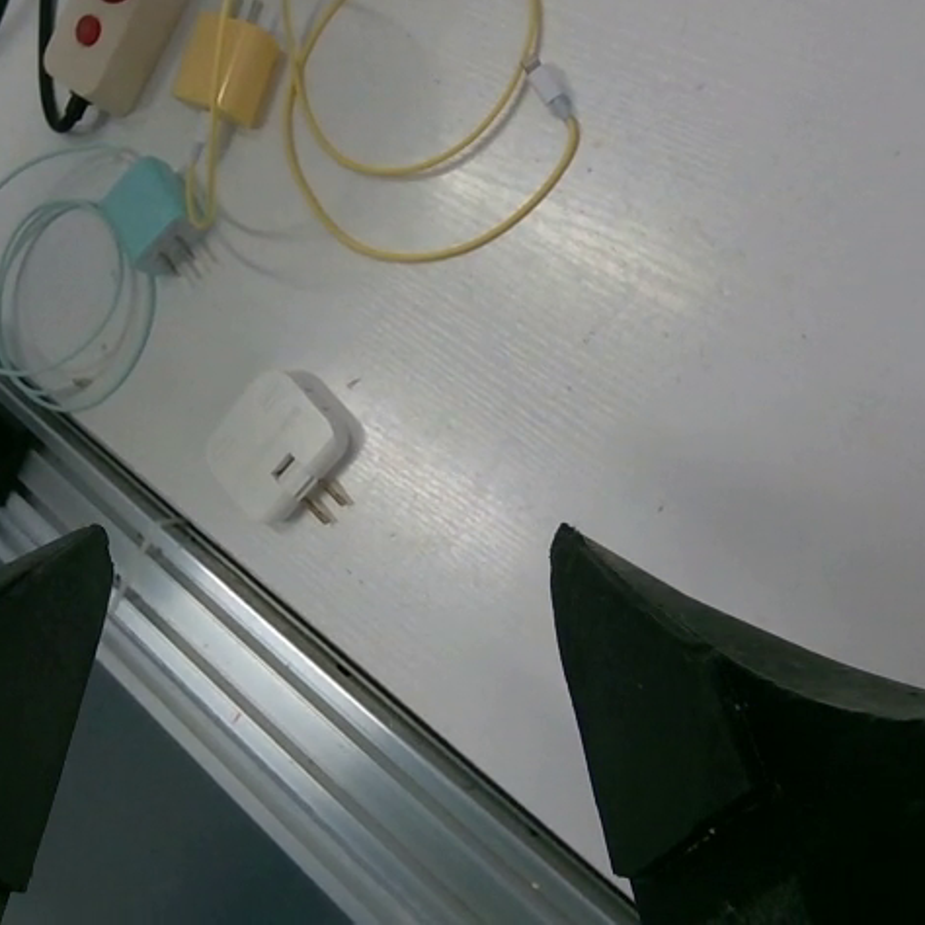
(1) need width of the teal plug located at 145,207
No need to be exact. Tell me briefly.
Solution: Roughly 39 mm.
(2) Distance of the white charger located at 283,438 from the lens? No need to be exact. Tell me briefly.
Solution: Close to 362 mm.
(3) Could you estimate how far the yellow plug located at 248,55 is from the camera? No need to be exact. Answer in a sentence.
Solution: Its depth is about 369 mm.
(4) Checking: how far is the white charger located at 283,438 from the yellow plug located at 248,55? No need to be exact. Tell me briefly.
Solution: Roughly 186 mm in a straight line.
